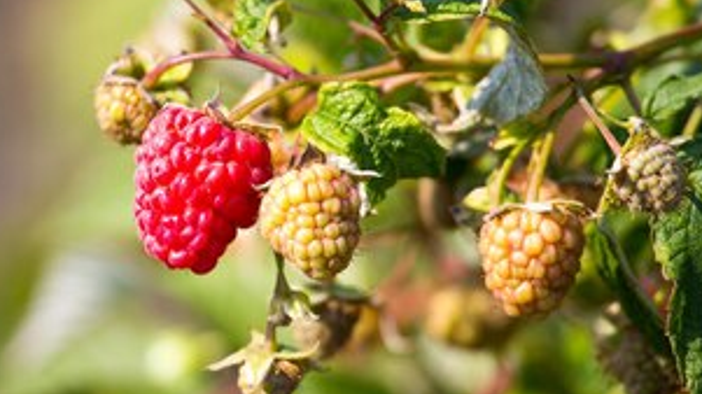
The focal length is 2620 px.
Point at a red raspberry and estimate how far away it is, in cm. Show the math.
Location: (197, 187)
Edges: (183, 266), (208, 113)
Size in pixels = √((208 - 183)² + (266 - 113)²) = 155 px
Actual size ≈ 2.2 cm
Depth = focal length × actual size / size in pixels = 2620 × 2.2 / 155 = 37.2 cm
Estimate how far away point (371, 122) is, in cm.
35.9
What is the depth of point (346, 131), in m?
0.357
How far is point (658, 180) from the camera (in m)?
0.346
